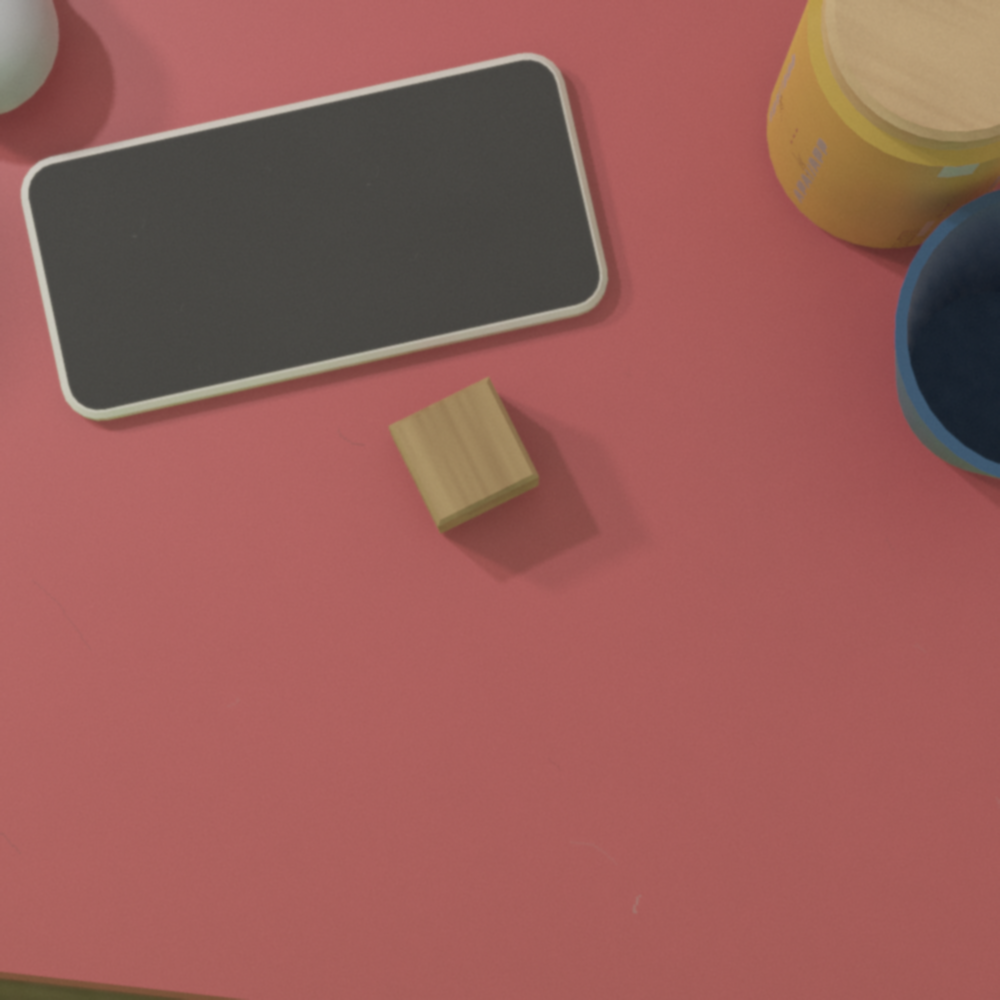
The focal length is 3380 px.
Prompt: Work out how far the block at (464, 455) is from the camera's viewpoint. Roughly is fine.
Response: Approx. 89 cm

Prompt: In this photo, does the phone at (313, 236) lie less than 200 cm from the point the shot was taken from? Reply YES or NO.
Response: YES

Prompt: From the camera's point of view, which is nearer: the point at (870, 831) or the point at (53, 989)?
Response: The point at (870, 831)

